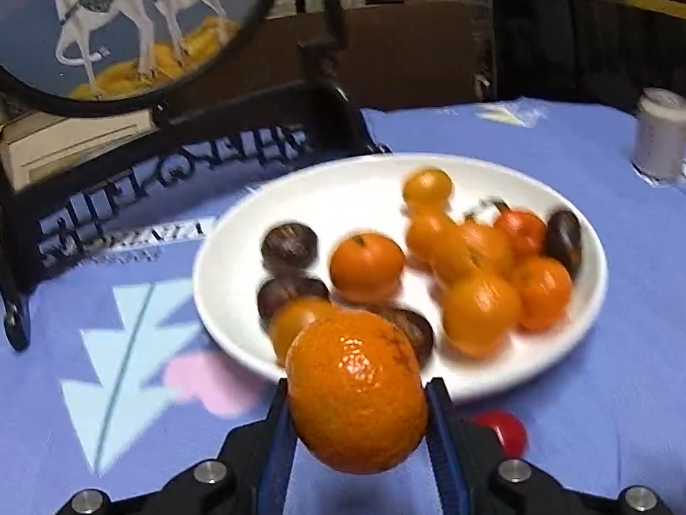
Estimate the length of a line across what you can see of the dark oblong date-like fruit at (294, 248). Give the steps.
Real size ≈ 3.7 cm
Edges: (261, 248), (317, 248)
Apparent size = 317 − 261 = 56 px
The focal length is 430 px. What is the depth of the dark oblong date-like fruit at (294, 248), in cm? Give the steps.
Distance from the camera = focal length × real size / apparent size = 430 × 3.7 / 56 = 28.4 cm
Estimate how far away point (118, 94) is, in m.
0.293
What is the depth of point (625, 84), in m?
0.960
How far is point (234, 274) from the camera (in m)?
0.269
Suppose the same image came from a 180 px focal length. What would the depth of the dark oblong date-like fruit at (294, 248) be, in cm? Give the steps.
Distance from the camera = focal length × real size / apparent size = 180 × 3.7 / 56 = 11.9 cm
